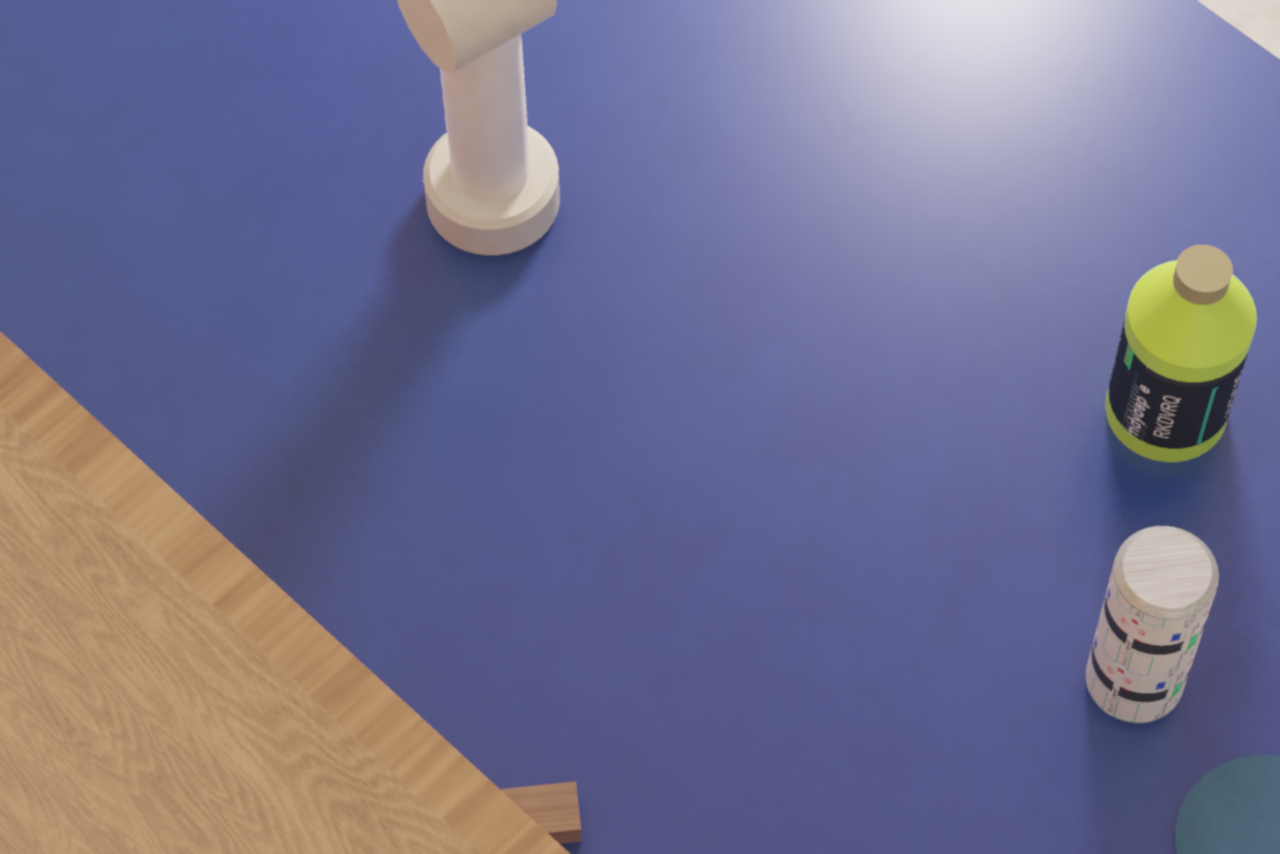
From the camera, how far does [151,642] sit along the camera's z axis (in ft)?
3.863

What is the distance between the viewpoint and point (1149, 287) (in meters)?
1.699

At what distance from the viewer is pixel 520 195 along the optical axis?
182.9cm

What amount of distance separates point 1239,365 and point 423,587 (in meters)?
0.464

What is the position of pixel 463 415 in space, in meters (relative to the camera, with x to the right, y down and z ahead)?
(-0.101, -0.007, 1.796)

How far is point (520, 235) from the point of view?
1.835 meters

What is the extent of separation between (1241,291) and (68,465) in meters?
0.806

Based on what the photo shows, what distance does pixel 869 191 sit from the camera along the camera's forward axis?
1871mm

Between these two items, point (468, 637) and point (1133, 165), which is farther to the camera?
point (1133, 165)

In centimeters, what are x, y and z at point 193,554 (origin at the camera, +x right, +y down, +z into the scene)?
(-15.3, 4.4, 107.4)

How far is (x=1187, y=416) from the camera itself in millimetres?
1732

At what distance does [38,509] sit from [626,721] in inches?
23.06

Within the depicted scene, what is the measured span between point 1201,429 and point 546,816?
0.427m

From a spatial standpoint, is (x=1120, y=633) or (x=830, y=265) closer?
(x=1120, y=633)

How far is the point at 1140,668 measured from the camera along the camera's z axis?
163.4cm

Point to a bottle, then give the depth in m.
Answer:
(1180,356), 1.686 m

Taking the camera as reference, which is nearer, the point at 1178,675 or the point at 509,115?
the point at 1178,675

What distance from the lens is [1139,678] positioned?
1.644 meters
